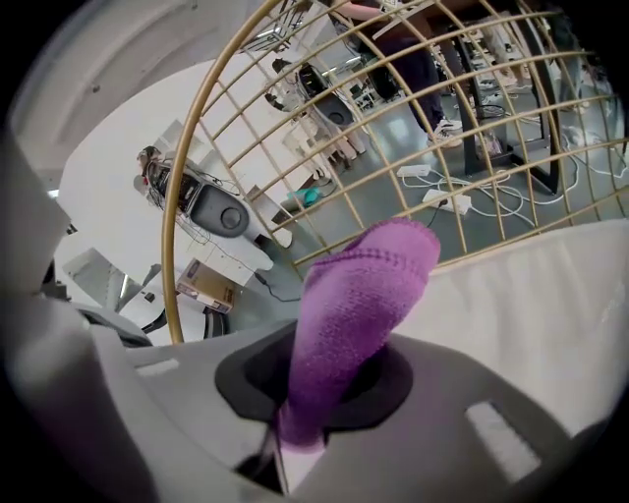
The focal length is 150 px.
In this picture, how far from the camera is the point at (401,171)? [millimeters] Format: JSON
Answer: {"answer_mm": 852}
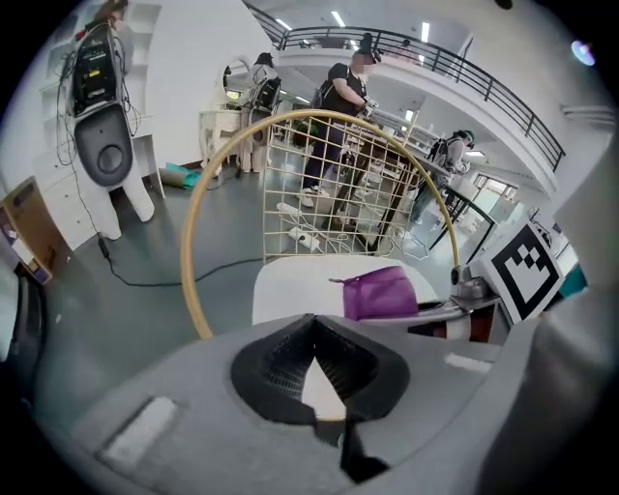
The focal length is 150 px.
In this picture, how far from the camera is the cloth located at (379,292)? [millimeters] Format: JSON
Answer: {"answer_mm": 149}
